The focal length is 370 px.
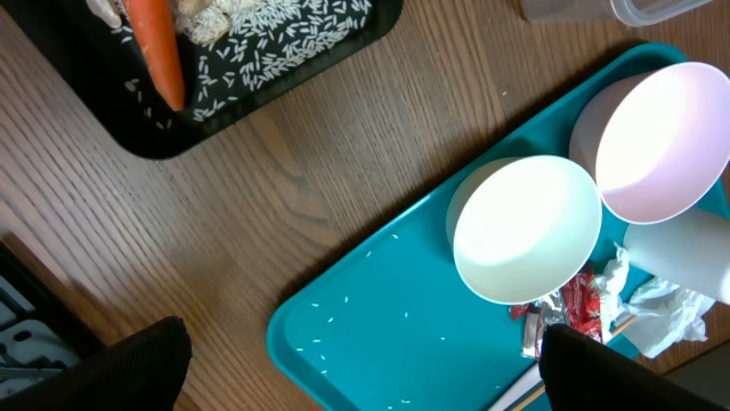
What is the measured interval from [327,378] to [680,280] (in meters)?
0.318

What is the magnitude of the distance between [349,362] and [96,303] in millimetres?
211

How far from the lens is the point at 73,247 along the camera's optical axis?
26.2 cm

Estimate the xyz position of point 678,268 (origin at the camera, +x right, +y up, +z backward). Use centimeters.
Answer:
(26.2, -5.2, -30.8)

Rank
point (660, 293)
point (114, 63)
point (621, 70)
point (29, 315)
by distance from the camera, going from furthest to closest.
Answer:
1. point (660, 293)
2. point (621, 70)
3. point (29, 315)
4. point (114, 63)

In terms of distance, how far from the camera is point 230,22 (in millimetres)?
228

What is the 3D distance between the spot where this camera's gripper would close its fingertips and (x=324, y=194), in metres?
0.196

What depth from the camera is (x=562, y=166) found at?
0.261m

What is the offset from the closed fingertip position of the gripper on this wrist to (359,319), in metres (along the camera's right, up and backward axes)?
(-0.005, -0.065, -0.229)

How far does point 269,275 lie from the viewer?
0.299m

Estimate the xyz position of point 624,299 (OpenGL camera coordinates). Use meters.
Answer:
(0.266, -0.096, -0.378)

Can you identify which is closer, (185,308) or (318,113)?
(318,113)

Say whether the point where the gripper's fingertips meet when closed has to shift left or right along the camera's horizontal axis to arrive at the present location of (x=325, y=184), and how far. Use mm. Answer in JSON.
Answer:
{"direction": "left", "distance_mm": 30}

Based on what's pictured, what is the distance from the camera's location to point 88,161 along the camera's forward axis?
9.64 inches

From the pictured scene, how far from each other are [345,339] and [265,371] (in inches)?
3.06

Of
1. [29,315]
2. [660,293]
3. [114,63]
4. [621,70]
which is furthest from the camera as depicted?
[660,293]

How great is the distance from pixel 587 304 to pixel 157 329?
0.326 metres

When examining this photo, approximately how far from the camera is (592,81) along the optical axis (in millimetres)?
274

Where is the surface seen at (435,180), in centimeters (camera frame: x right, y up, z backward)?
(5.5, 2.0, -29.8)

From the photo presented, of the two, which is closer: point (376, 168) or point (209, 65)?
point (209, 65)

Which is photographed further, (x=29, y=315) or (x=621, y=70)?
(x=621, y=70)

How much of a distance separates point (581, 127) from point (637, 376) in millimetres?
268

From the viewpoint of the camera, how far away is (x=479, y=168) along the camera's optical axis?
282 millimetres

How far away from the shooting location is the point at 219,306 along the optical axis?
300 mm

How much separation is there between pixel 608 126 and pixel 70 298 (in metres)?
0.408

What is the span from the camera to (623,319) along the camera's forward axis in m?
0.377

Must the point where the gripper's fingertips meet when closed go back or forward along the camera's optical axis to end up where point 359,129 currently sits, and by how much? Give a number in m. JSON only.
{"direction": "forward", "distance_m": 0.177}
